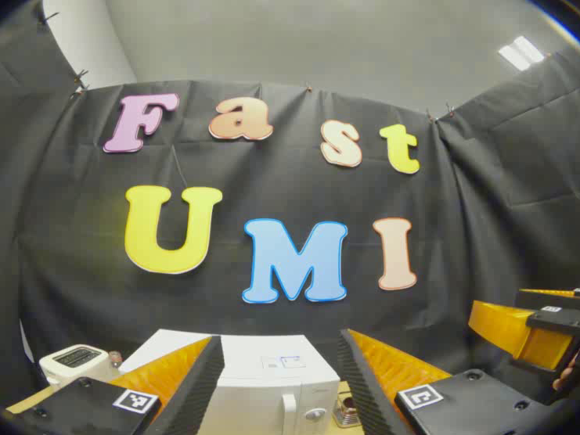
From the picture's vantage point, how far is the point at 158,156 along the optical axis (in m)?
0.818

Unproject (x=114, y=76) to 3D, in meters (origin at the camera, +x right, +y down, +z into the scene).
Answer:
(-1.552, -1.483, 1.493)

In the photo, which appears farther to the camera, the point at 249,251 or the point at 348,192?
the point at 348,192

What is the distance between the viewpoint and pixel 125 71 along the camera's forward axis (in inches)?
65.10

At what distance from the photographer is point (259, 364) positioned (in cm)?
42.9

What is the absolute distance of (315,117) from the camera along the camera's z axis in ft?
3.289

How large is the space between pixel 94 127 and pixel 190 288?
2.887 ft

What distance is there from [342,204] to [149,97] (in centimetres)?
99.7

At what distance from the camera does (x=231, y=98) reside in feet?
3.132

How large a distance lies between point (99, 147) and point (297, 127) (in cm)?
82.5

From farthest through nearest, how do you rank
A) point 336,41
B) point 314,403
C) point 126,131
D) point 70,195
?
1. point 336,41
2. point 126,131
3. point 70,195
4. point 314,403

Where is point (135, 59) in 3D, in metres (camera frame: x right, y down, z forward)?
(-1.504, -1.829, 1.647)

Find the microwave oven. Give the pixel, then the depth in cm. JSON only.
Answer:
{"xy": [263, 398], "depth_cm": 35.5}

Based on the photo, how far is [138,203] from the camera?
29.28 inches

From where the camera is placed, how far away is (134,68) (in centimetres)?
176.1

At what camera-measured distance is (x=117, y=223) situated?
70.5 centimetres

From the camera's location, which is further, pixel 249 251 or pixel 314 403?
pixel 249 251

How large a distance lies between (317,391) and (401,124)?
4.205 feet
